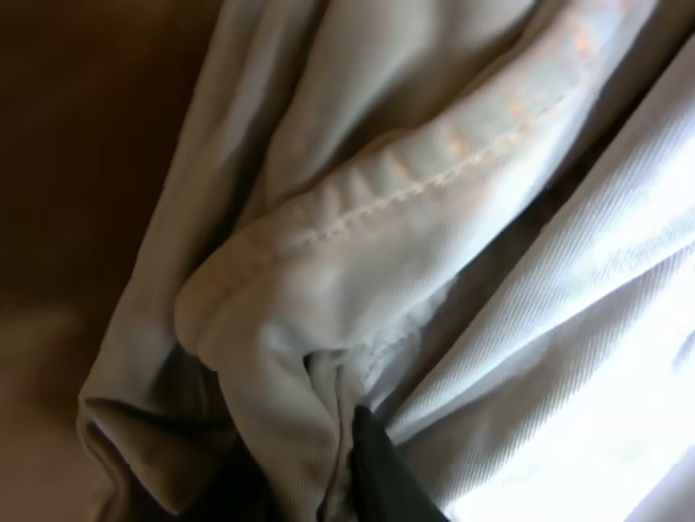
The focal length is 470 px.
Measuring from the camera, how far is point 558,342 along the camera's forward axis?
119 mm

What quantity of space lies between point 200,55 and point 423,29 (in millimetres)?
39

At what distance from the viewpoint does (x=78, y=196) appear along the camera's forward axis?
81mm

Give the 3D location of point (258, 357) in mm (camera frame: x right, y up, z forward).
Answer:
(-16, -17, 81)

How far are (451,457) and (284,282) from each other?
6.9cm

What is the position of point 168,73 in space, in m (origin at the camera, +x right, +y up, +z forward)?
(-0.030, 0.031, 0.076)

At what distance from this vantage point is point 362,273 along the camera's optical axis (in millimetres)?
88

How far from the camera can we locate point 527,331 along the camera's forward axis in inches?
4.29

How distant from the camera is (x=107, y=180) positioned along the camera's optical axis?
8.1cm

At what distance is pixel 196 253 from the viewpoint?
8.8 cm

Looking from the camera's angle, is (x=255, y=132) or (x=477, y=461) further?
(x=477, y=461)

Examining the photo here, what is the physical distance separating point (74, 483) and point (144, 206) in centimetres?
7.8

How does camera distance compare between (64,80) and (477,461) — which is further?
(477,461)

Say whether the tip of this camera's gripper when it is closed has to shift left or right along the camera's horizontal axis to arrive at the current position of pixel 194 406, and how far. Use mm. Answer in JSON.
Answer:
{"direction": "left", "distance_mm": 25}

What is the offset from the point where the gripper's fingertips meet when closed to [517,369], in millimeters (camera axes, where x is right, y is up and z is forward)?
(49, 7, 23)

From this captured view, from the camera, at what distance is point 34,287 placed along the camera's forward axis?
8.6 cm

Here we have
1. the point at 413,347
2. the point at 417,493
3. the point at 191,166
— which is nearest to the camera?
the point at 417,493

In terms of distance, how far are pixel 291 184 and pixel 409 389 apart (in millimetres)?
54

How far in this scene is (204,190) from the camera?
0.084 meters

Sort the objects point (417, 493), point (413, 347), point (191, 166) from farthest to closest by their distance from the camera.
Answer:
point (413, 347), point (191, 166), point (417, 493)

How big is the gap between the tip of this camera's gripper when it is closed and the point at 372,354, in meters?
0.019

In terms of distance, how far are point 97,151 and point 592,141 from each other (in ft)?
0.325

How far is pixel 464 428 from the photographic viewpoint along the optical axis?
12.0cm

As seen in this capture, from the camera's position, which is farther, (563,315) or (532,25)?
(563,315)

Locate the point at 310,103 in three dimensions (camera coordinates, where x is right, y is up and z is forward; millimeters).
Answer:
(-7, 28, 83)

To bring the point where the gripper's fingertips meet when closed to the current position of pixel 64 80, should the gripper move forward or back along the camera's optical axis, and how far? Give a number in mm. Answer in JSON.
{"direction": "back", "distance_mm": 23}
